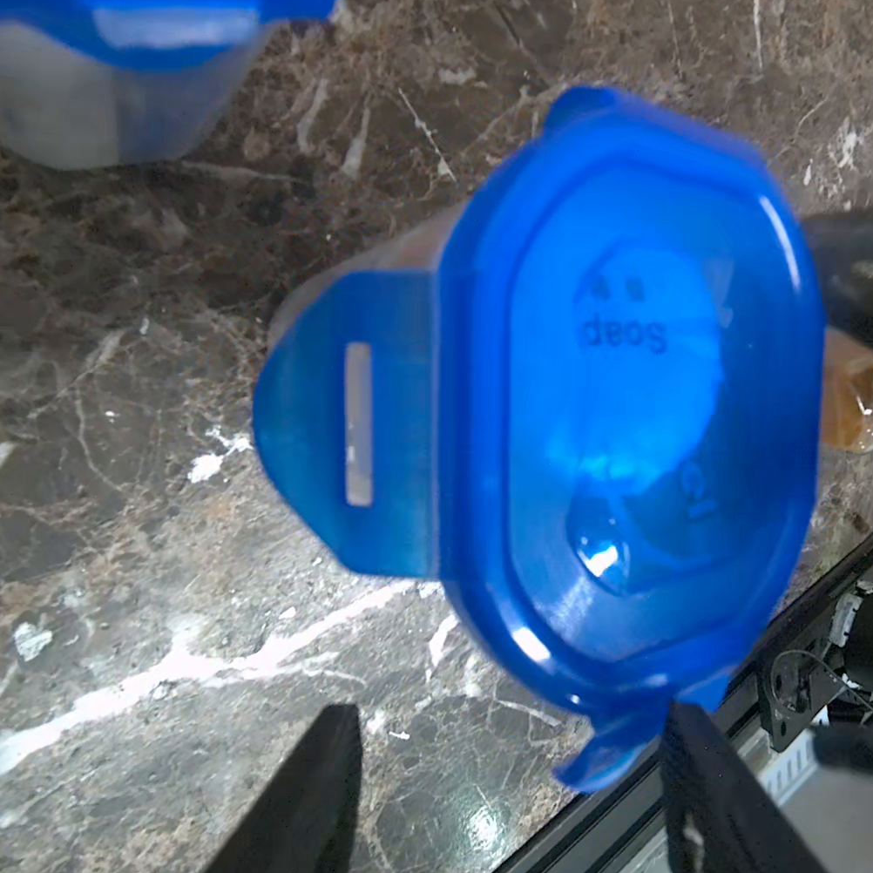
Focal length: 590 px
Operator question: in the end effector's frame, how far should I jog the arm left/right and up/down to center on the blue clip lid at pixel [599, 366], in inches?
Right: 0.5 in, then up: 2.2 in.
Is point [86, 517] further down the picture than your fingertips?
No.
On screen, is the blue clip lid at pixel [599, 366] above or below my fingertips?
Above.
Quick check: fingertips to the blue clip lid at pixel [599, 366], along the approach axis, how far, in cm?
1.4 cm.
